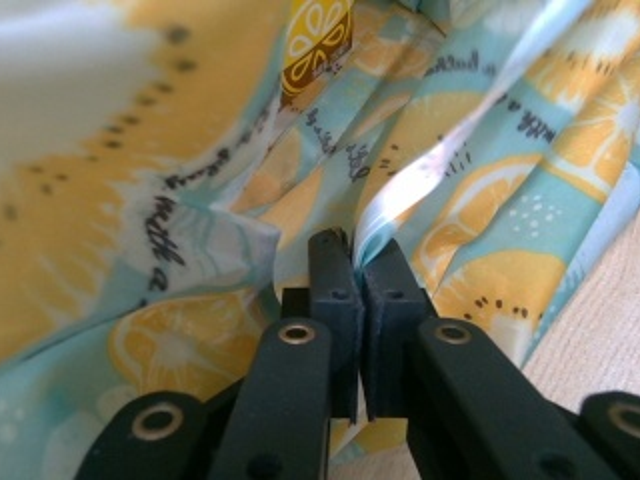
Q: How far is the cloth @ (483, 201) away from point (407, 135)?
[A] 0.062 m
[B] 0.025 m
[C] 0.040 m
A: B
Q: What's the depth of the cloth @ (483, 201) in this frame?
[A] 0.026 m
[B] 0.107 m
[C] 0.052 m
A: B
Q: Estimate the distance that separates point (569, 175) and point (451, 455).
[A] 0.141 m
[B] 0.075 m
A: B
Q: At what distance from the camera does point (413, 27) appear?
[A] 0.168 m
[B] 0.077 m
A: A
